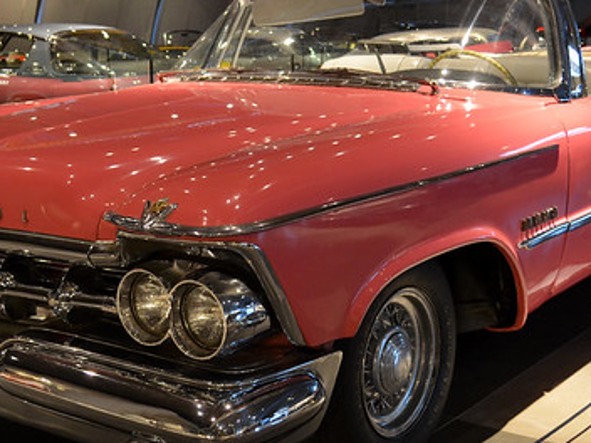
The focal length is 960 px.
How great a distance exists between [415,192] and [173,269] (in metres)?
0.75

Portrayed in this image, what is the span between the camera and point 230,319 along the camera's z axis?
2.18 metres

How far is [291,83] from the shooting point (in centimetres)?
365

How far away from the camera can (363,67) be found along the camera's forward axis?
378 cm

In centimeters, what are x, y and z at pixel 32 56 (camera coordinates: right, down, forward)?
(-227, -143, 825)

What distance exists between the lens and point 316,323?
2348 mm

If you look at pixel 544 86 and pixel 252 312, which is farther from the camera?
pixel 544 86

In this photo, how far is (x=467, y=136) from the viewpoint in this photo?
2.96 meters

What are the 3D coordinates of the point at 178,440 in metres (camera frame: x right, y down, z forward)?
(-0.26, 0.50, 2.18)

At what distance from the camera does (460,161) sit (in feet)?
9.38

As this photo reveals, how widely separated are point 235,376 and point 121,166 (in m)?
0.69

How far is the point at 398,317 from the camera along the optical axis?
2.85 metres

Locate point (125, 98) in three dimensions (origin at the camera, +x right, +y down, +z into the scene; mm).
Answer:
(-637, -461, 3573)

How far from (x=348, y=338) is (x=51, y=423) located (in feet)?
2.59

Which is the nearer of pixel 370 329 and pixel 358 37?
pixel 370 329

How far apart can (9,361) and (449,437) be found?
145cm

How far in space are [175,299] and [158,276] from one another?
3.2 inches

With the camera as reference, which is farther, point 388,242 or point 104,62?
point 104,62

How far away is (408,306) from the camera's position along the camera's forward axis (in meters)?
2.87

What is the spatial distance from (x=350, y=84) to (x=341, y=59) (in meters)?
0.39

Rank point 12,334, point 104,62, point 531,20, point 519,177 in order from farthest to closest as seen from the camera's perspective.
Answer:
point 104,62 → point 531,20 → point 519,177 → point 12,334

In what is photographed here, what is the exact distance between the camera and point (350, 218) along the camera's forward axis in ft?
8.05

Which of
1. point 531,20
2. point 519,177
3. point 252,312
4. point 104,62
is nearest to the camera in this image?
point 252,312
